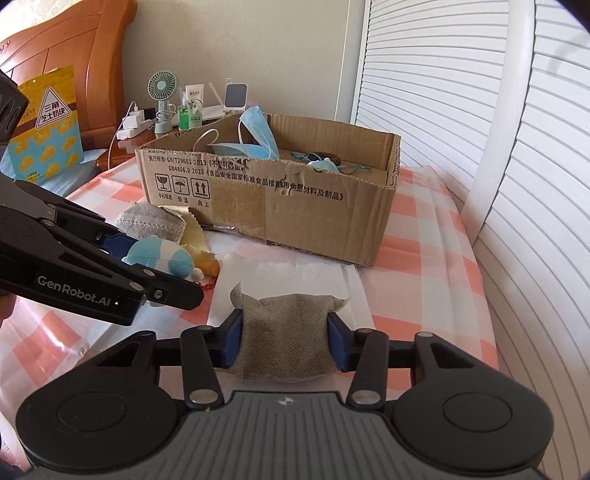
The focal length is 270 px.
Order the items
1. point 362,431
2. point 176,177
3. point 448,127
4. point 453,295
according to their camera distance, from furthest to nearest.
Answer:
point 448,127 → point 176,177 → point 453,295 → point 362,431

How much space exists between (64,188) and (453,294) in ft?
2.72

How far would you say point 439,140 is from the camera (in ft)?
1.47

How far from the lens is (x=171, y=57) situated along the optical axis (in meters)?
0.77

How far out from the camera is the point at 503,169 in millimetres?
255

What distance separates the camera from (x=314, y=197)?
0.21m

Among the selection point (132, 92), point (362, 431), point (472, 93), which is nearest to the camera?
point (362, 431)

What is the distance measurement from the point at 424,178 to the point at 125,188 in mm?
478

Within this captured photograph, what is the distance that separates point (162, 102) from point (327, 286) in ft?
2.81

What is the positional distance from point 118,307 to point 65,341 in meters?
0.12

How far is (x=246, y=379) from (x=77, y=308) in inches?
3.49

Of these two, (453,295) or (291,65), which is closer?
(453,295)

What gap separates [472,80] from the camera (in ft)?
1.03

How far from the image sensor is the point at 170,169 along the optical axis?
24.1cm

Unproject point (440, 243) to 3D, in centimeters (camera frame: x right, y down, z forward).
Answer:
(17.0, -1.1, 26.8)

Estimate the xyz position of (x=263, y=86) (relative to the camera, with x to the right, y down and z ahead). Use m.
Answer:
(-0.082, -0.632, 0.896)

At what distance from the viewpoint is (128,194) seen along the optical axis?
331 mm

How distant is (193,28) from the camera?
71.5 centimetres

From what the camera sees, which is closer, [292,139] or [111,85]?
[292,139]

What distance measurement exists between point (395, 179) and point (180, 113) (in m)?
0.79

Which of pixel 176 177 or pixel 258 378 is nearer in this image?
pixel 258 378

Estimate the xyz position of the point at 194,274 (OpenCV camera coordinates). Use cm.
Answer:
(-6.0, 1.3, 17.6)

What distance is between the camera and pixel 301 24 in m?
0.74
